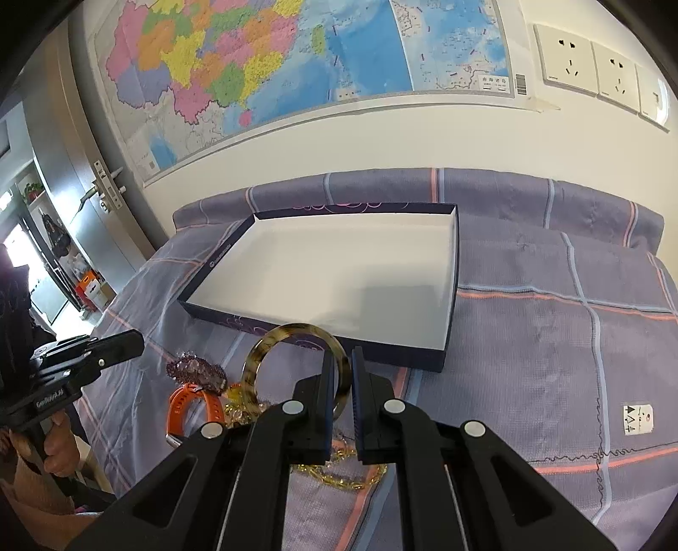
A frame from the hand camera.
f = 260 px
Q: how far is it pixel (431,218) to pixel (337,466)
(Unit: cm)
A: 26.5 cm
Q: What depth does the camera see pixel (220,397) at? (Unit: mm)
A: 202 mm
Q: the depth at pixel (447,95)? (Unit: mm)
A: 236 mm
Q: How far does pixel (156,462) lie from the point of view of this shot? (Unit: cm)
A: 15.9 cm
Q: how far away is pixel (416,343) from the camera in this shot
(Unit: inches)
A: 7.6 in
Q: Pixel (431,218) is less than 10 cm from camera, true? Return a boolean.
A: false
